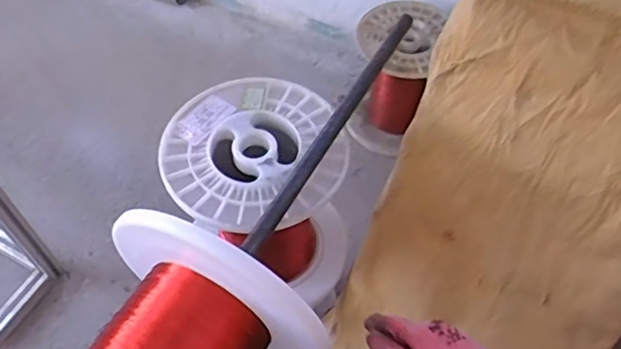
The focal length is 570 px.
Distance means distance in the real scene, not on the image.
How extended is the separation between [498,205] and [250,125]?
0.29 metres

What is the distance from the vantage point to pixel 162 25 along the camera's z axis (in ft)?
4.41

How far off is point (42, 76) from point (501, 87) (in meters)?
1.03

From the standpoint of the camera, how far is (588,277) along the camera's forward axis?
0.63m

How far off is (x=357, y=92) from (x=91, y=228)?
65.5cm

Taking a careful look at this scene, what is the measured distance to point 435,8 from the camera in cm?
108.1

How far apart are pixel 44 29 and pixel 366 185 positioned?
0.86m

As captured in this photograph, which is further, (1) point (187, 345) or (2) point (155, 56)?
(2) point (155, 56)

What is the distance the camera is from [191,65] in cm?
128.3

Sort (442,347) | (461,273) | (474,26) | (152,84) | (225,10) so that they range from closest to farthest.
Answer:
(442,347), (474,26), (461,273), (152,84), (225,10)

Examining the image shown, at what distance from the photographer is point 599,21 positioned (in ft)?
1.80

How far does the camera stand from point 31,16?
4.543 feet

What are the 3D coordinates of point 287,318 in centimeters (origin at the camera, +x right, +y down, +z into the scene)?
(-1.8, 11.2, 44.9)

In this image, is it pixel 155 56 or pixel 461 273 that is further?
pixel 155 56

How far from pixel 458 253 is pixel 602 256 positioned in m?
0.15

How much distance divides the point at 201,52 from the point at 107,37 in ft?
0.71

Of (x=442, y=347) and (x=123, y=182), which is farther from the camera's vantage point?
(x=123, y=182)

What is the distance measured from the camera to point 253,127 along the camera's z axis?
62.8 centimetres

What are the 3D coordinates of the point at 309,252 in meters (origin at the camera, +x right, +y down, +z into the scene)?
(-0.002, 0.105, 0.779)

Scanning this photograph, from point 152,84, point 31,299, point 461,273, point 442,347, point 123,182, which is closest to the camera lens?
point 442,347

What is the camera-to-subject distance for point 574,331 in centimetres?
64.9

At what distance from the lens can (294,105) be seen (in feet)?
2.14

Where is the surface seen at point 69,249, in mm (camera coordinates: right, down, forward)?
(-434, 136, 1035)
